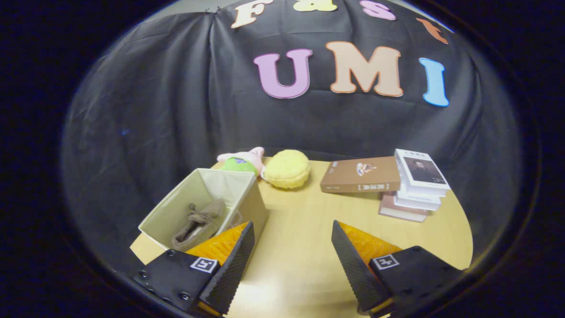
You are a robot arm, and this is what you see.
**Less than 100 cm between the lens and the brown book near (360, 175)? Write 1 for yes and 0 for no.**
1

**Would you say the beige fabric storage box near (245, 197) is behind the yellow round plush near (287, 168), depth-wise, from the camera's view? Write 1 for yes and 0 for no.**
0

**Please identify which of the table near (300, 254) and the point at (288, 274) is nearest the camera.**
point at (288, 274)

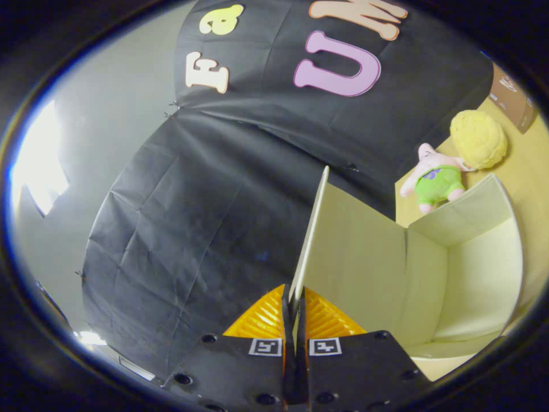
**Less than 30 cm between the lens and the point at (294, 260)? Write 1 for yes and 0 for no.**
0

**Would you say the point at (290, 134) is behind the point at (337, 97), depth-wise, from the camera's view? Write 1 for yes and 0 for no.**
1

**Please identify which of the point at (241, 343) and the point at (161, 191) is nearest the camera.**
point at (241, 343)

